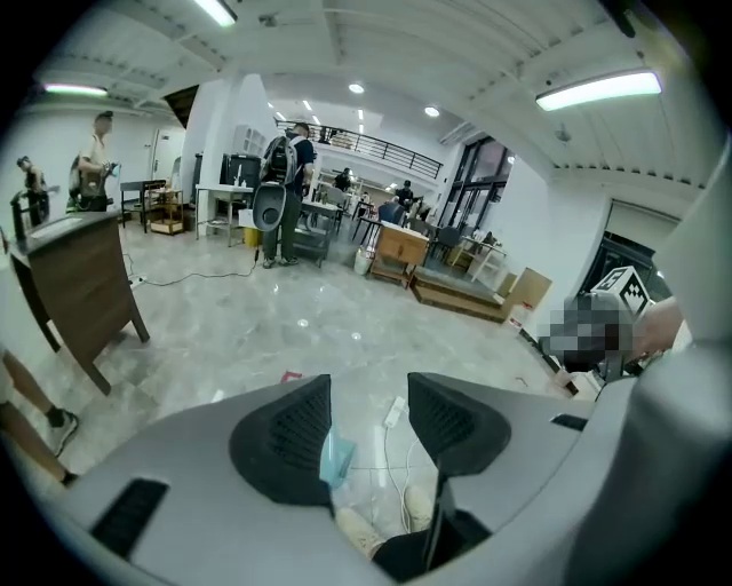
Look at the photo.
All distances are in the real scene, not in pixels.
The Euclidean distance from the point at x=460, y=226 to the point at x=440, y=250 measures 2.0 m.
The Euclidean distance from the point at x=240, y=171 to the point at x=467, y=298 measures 4.0 m.
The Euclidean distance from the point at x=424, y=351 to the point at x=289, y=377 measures 1.0 m.
